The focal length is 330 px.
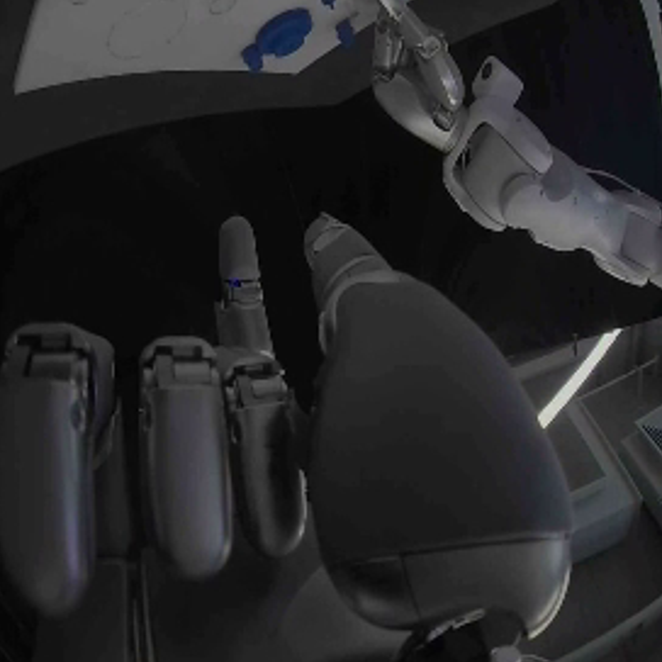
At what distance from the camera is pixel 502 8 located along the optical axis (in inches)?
17.81

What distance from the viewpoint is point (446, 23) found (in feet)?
1.501

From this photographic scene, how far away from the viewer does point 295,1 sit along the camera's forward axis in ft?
0.801

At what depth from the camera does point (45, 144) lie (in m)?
0.220

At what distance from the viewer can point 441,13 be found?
41.0cm

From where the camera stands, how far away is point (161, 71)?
248 millimetres

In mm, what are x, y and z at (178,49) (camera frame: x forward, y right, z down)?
(224, -130, -196)

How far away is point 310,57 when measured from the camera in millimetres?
389

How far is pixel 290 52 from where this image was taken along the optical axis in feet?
0.980

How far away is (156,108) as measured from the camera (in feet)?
1.030
